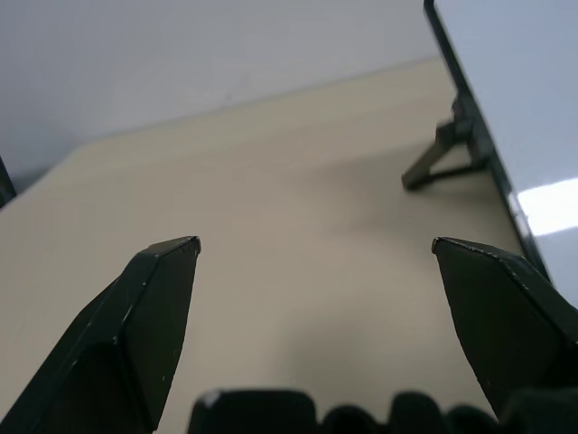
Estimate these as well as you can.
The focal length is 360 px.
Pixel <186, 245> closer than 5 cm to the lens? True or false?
false
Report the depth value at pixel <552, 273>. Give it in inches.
5.5
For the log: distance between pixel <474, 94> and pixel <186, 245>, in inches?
5.8
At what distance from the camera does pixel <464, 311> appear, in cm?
8.7
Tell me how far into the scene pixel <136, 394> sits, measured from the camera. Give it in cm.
6.4
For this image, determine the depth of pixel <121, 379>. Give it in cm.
6.2
